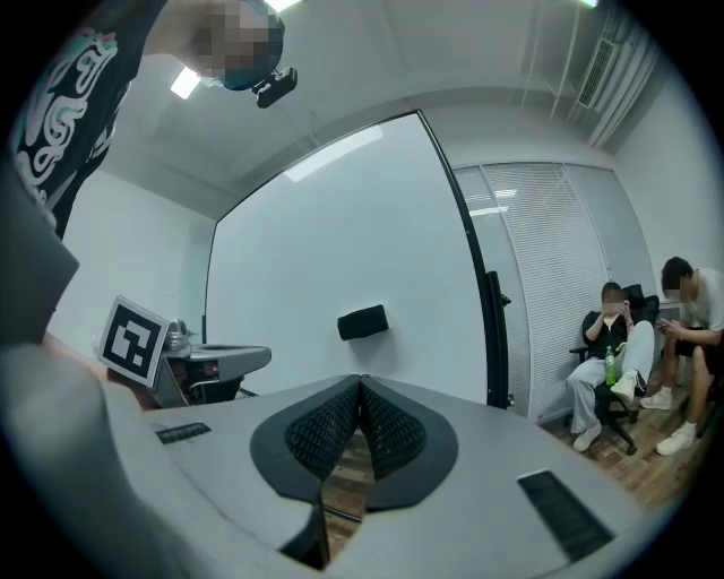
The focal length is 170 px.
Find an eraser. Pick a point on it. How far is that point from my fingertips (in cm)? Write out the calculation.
Where the fingertips would meet: at (351, 368), depth ≈ 10.7 cm
Eraser: at (363, 323), depth ≈ 33.2 cm
Forward = object depth - fingertip depth = 33.2 - 10.7 = 22.5 cm
Right of the fingertips ≈ 1.1 cm
Down from the fingertips ≈ 1.8 cm
Total distance = sqrt(forward^2 + right^2 + down^2) = sqrt(22.5^2 + 1.1^2 + 1.8^2) = 22.6 cm
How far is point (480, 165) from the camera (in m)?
1.30
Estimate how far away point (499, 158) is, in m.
1.22
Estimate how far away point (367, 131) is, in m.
0.46
